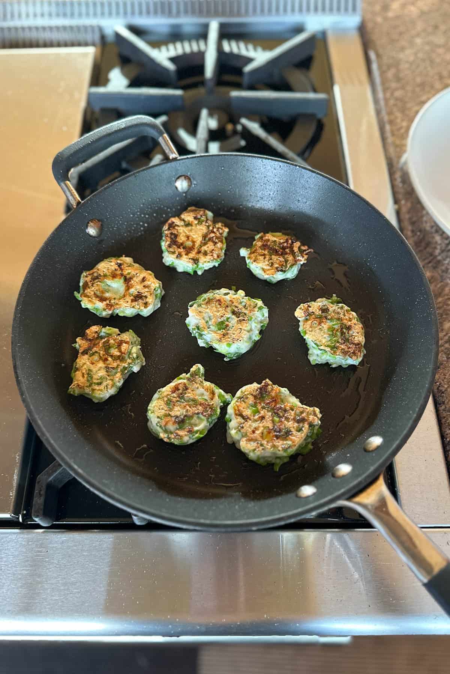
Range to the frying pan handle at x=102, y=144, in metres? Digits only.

0.604

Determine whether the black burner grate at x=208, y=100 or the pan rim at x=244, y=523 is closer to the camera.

pan rim

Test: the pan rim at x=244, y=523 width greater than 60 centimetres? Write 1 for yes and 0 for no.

0

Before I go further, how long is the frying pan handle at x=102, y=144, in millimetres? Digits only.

100

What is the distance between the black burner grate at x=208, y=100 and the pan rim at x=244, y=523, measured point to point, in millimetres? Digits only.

459

